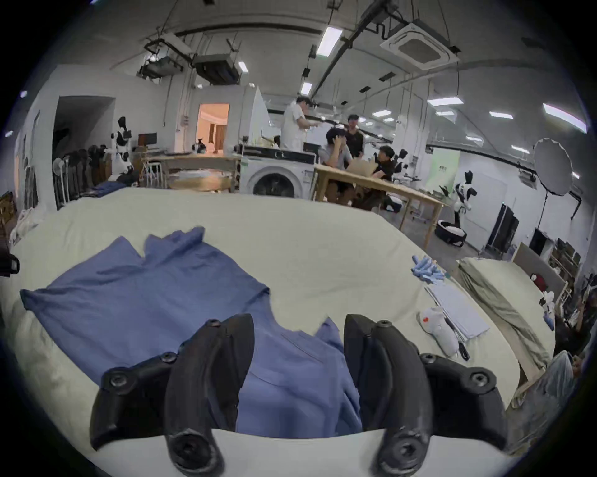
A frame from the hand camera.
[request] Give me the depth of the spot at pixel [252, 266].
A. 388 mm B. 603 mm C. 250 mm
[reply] A
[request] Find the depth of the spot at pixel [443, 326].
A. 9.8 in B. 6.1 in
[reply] A
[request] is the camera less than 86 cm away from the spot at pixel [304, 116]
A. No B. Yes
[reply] A
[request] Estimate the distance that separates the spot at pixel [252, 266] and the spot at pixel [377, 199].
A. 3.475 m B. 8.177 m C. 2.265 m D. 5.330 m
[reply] C
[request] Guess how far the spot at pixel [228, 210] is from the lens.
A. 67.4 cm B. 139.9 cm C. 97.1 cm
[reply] A
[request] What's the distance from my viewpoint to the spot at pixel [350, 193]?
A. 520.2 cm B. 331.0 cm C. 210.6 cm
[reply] C
